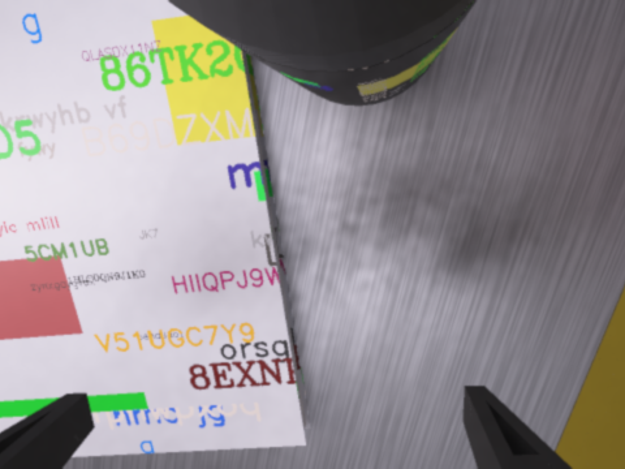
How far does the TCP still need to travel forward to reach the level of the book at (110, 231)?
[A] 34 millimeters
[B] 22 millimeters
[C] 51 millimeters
C
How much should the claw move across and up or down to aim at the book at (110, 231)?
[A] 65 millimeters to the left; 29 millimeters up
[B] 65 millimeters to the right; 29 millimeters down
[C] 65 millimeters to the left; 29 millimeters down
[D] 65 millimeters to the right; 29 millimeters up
A
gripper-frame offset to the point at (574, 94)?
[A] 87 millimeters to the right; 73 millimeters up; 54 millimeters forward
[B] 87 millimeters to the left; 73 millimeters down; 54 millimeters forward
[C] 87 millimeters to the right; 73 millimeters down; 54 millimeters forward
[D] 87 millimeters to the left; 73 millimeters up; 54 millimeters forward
A
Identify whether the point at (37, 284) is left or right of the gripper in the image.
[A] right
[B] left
B
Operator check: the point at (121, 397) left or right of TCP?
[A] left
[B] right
A
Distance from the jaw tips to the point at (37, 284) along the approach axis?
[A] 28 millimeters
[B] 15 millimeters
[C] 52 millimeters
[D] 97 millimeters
C
